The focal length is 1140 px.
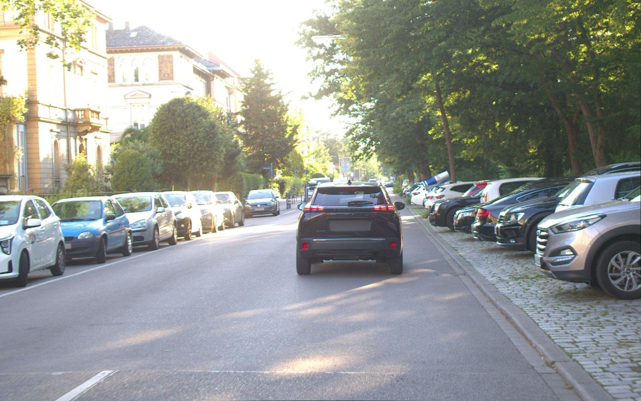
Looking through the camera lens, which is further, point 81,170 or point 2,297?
point 81,170

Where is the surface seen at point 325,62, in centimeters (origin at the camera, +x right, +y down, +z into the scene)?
(46, -928, 7978)

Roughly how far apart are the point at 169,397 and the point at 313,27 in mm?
69936

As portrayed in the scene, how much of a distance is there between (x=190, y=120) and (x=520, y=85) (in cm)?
2149

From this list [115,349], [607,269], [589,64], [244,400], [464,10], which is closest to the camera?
[244,400]

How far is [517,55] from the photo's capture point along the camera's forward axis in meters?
49.7

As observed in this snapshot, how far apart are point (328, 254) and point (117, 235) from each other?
7.73 metres

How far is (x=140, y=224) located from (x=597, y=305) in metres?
15.2

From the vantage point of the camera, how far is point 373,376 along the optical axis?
30.2ft

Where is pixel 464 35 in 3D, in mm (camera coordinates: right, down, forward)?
(4737, -5171, 37104)

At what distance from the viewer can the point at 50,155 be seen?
59.6 m

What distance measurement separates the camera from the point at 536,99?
44.7 m

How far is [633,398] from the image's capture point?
7951mm

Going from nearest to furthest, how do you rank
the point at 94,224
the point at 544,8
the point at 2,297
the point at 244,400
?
the point at 244,400, the point at 2,297, the point at 94,224, the point at 544,8

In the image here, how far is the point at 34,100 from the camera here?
2288 inches

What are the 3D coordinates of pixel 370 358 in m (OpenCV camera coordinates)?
(0.48, 1.46, 10.37)

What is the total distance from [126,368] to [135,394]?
1477 millimetres

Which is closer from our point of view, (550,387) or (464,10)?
(550,387)

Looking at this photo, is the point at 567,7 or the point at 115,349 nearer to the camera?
the point at 115,349

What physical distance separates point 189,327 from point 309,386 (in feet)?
13.1

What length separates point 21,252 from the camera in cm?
1808

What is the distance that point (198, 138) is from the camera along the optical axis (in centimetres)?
6273

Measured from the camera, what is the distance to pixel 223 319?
522 inches
